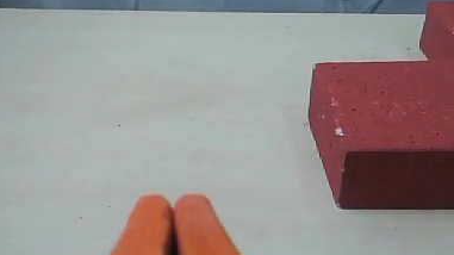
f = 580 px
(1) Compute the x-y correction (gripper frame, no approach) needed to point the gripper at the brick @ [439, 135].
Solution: 173 mm to the right / 91 mm down.
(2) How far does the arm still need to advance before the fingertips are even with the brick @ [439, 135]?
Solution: 244 mm.
